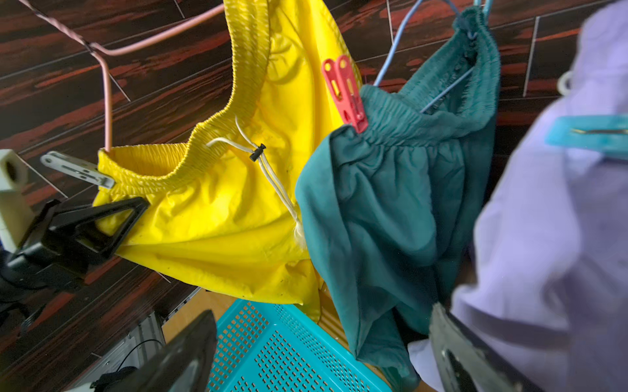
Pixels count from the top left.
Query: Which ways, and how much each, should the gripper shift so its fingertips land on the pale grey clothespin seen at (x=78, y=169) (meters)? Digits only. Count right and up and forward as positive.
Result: -0.264, 0.003, 0.160
